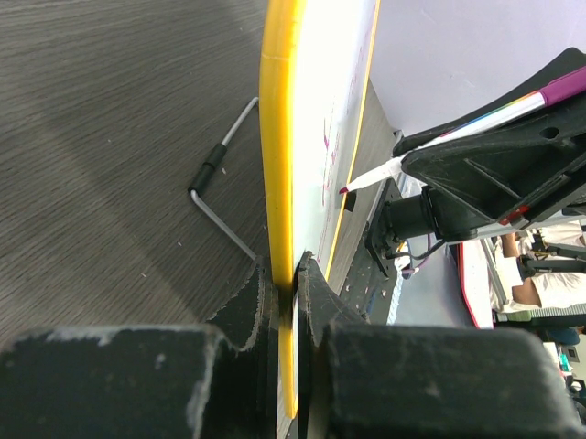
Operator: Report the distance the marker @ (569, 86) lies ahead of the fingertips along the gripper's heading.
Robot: 9.9 cm.
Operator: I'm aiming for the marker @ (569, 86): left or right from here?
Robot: Right.
